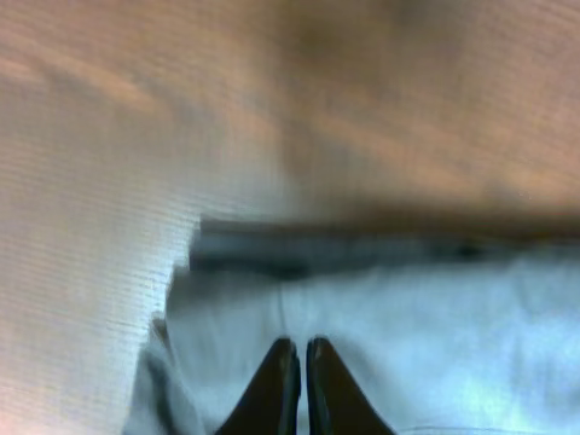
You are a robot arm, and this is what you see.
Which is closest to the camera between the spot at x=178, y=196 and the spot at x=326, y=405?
The spot at x=326, y=405
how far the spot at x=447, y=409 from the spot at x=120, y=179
Around 21.5 cm
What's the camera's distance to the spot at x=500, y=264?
Around 19.3 cm
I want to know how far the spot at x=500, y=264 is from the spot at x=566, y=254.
Around 3.5 cm
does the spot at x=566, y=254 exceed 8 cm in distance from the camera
Yes
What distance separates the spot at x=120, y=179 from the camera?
Around 19.9 cm
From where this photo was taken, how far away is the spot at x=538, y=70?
Around 18.8 cm
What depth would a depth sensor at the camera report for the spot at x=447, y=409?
Around 21.5 cm
